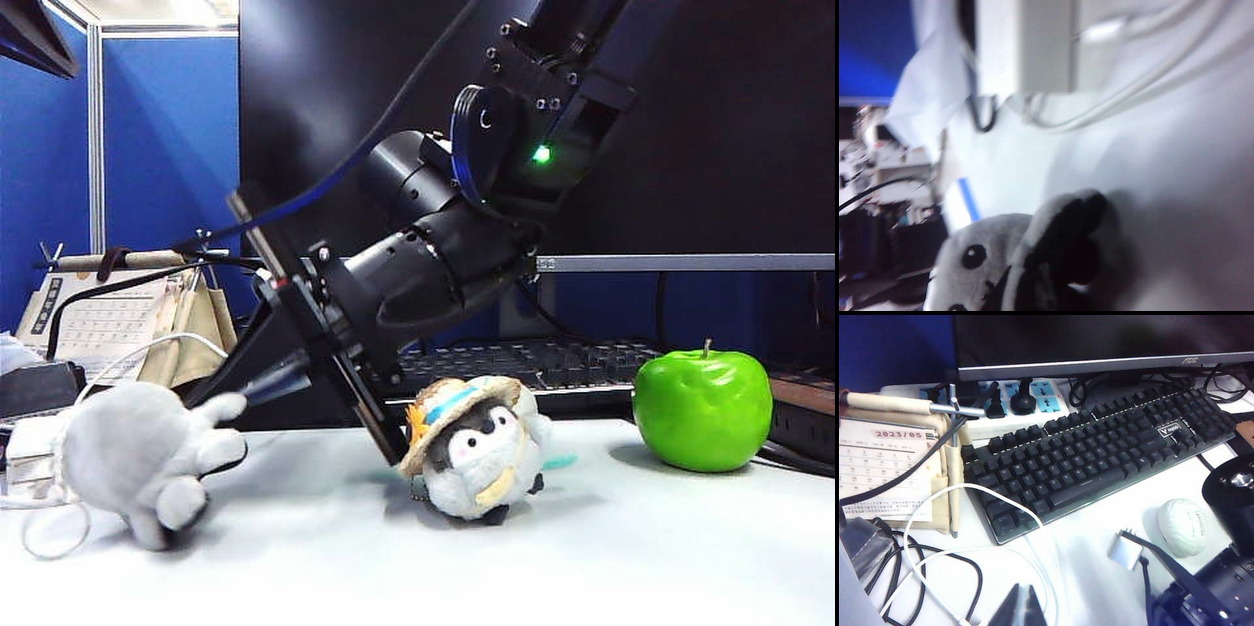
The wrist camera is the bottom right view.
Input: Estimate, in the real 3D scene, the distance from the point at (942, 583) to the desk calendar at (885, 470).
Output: 134 mm or so.
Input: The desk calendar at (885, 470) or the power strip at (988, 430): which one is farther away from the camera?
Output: The power strip lies farther out.
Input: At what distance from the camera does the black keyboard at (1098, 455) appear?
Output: Close to 410 mm.
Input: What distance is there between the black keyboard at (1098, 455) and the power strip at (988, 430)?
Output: Approximately 161 mm.
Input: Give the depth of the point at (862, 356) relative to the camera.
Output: It's roughly 415 mm from the lens.
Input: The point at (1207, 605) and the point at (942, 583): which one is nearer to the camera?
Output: The point at (1207, 605) is closest.
